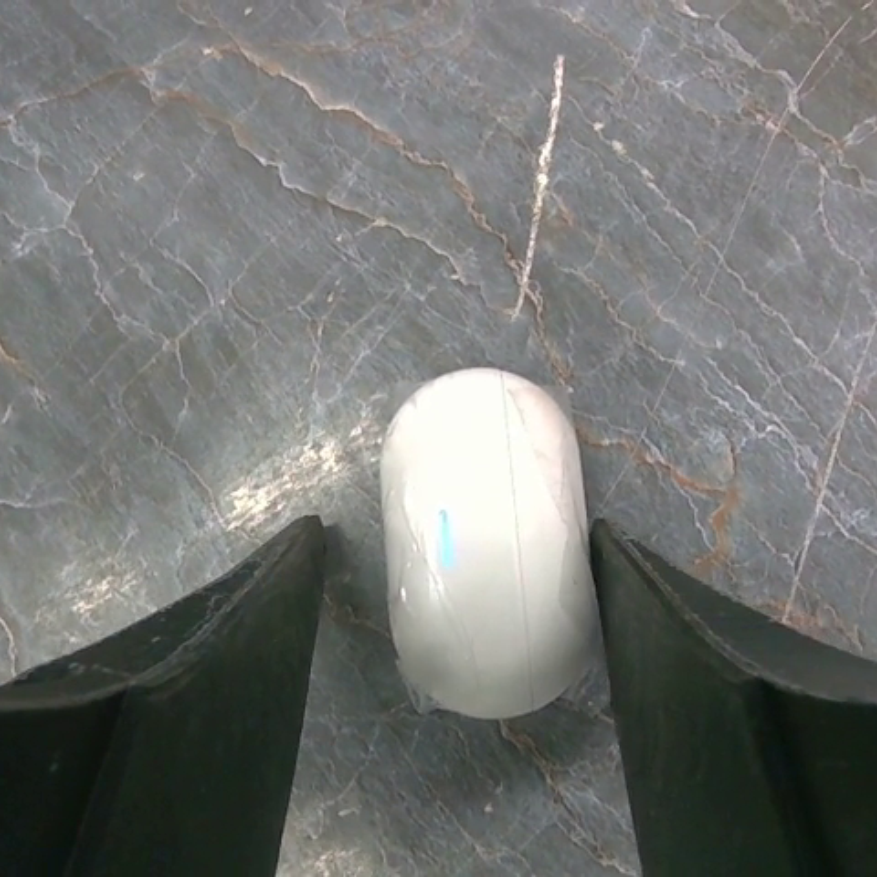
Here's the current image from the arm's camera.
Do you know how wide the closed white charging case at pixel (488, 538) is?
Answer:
Looks like 1.5 inches.
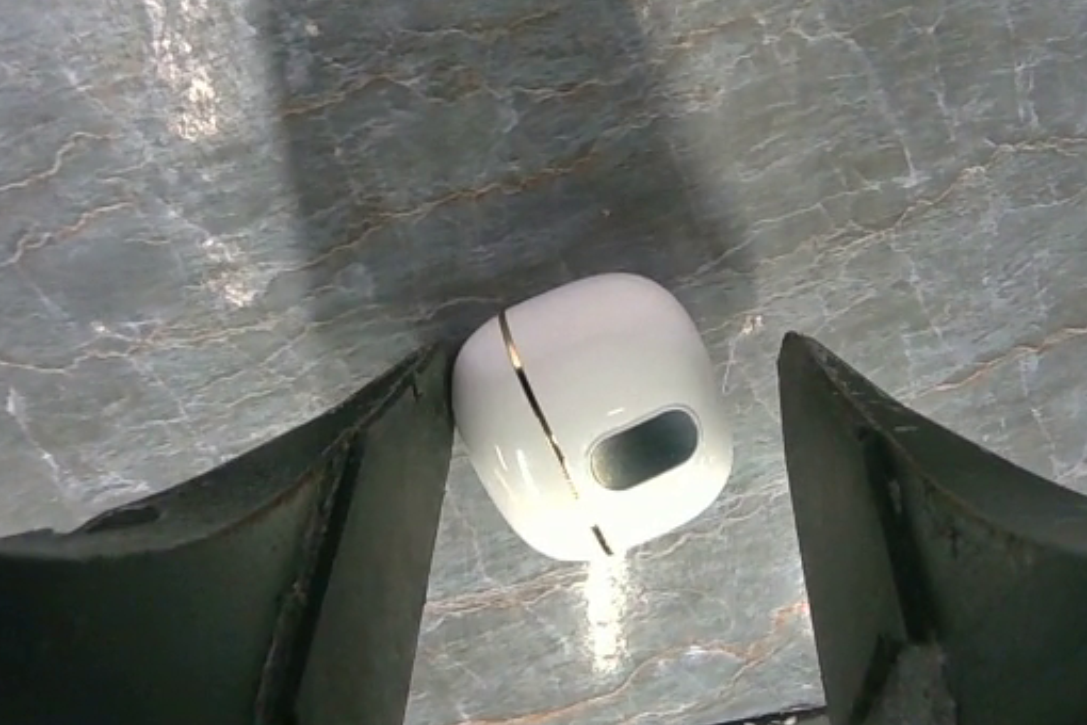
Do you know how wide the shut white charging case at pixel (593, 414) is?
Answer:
Looks like 1.7 inches.
